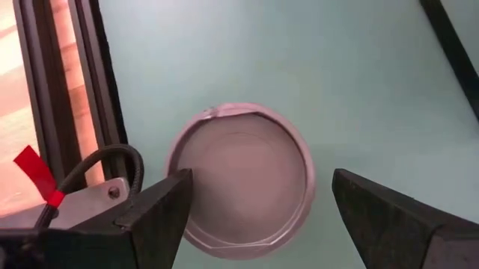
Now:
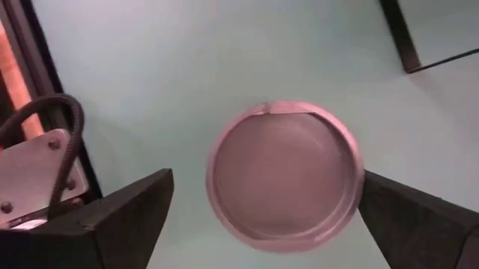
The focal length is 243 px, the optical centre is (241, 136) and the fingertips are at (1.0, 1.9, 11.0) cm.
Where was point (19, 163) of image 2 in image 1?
[79, 209]
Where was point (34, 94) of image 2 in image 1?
[101, 144]
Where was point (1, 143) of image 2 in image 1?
[64, 190]
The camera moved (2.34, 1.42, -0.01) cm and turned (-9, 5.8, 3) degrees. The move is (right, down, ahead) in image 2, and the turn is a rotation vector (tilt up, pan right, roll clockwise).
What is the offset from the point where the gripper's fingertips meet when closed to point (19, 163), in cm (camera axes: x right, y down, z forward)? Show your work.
In image 1: (79, 209)
Lens distortion: small
Without the rotation = (79, 209) rotated by (9, -5.8, -3) degrees = (51, 182)
Parallax in x = 51 − 19 = 32 px
Pixels from centre = 51 − 241 = -190 px
Depth = (focal length × move right − pixels from centre × move ahead) / parallax = (243 × 2.34 − (-190) × (-0.01)) / 32 = (568.62 − 1.9) / 32 = 566.72 / 32 = 17.7 cm
Right of the camera ≈ -16.4 cm
Down from the camera ≈ 2.0 cm
Offset = (right, down, depth) − fingertips = (-16.4, 2.0, 17.7) − (1.0, 1.9, 11.0) = (-17.4, 0.1, 6.7) cm
Between the fingers? no
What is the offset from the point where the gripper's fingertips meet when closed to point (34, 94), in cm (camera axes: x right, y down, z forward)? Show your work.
In image 1: (101, 144)
Lens distortion: small
Without the rotation = (101, 144) rotated by (9, -5.8, -3) degrees = (65, 113)
Parallax in x = 65 − 34 = 31 px
Pixels from centre = 65 − 241 = -176 px
Depth = (focal length × move right − pixels from centre × move ahead) / parallax = (243 × 2.34 − (-176) × (-0.01)) / 31 = (568.62 − 1.76) / 31 = 566.86 / 31 = 18.3 cm
Right of the camera ≈ -15.9 cm
Down from the camera ≈ -3.2 cm
Offset = (right, down, depth) − fingertips = (-15.9, -3.2, 18.3) − (1.0, 1.9, 11.0) = (-16.9, -5.1, 7.3) cm
Between the fingers? no
